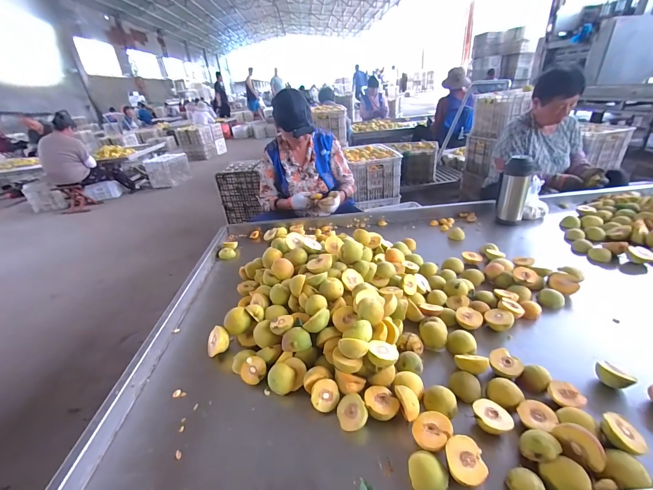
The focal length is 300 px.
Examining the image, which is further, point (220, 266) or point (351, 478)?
point (220, 266)

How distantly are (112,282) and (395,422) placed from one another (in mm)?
1747

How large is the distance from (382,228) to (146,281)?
136.2 cm

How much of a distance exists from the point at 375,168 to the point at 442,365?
1.269 meters

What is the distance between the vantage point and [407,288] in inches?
31.71

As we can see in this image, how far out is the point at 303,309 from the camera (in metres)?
0.741

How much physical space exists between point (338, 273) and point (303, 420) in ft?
1.155

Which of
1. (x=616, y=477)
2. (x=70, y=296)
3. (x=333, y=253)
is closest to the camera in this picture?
(x=616, y=477)

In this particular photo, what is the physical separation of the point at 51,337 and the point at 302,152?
4.635ft

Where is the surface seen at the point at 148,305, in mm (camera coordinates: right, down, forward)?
(-902, 304, 1510)

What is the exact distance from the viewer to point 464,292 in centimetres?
80.4

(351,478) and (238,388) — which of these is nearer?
(351,478)

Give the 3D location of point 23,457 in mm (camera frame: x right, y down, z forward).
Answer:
(-940, 658, 926)

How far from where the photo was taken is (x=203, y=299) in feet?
3.200

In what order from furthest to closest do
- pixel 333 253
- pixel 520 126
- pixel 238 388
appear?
pixel 520 126, pixel 333 253, pixel 238 388

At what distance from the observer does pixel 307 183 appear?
1418mm

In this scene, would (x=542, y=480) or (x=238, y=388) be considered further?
(x=238, y=388)

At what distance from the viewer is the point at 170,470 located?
51.5 cm

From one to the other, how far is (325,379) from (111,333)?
1271mm

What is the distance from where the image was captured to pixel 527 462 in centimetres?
47.6

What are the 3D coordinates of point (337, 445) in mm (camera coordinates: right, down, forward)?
(20, 352, 524)

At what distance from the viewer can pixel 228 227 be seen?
4.218ft

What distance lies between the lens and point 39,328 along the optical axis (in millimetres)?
1389
